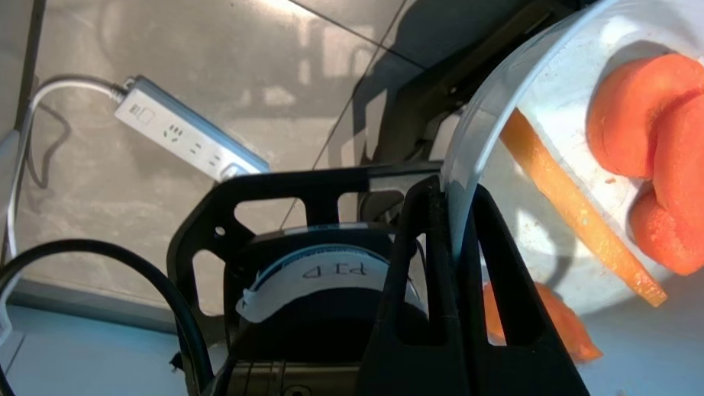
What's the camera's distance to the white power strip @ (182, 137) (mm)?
Around 682 millimeters.

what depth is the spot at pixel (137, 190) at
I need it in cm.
Close to 76.1 centimeters.

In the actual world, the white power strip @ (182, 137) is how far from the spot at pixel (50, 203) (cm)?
Straight line: 24.9 centimeters.

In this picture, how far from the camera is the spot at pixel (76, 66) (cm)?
The camera is 64.6 centimeters from the spot at pixel (76, 66).

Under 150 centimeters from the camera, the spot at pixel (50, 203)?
Yes

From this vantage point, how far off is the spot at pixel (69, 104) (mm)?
The camera is 674 millimeters from the spot at pixel (69, 104).

